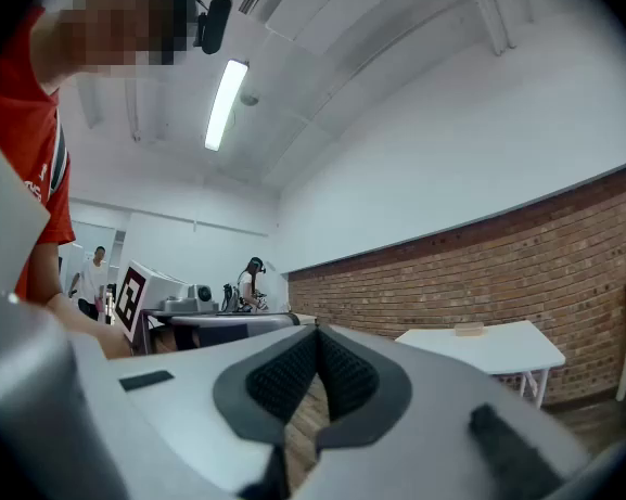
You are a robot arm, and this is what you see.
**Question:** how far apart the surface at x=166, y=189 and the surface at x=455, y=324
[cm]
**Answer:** 393.2 cm

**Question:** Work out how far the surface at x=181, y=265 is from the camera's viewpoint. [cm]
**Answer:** The depth is 211.1 cm.

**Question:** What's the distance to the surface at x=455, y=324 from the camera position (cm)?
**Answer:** Its depth is about 91.1 cm.

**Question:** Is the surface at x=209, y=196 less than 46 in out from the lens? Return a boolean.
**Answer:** False

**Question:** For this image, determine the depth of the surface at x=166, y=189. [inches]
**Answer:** 81.9 in or so.

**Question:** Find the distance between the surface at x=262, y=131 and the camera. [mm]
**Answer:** Close to 2039 mm.

